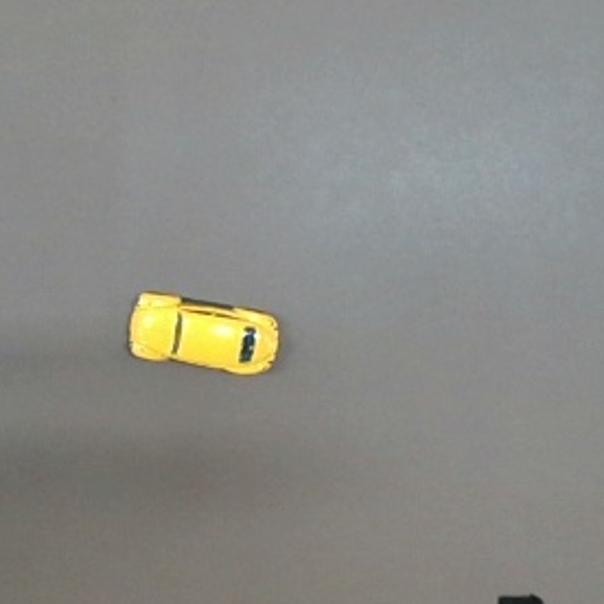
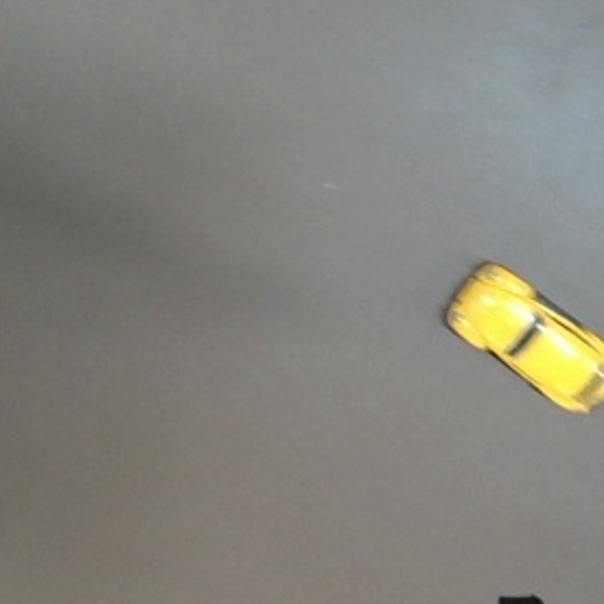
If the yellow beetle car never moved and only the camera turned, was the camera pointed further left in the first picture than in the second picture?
No
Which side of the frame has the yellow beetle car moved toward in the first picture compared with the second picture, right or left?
Left
